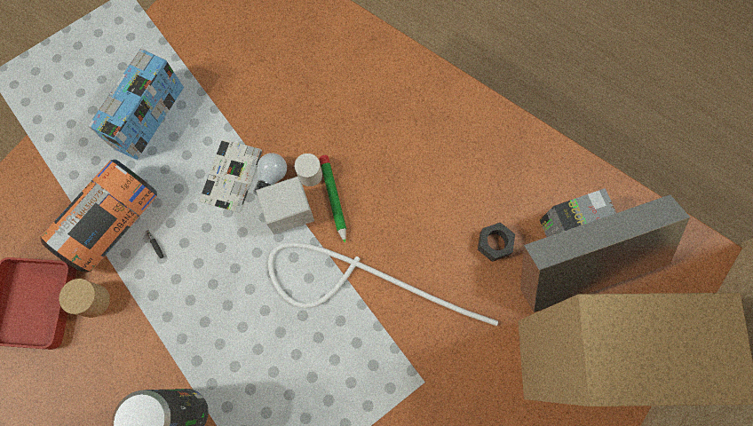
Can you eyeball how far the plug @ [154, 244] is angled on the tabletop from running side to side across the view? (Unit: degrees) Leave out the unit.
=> 58
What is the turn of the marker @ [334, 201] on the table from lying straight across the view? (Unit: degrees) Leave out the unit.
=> 76
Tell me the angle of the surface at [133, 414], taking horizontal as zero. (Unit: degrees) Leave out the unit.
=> 0
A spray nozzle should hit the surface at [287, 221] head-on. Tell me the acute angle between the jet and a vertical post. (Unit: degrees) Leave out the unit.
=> 89
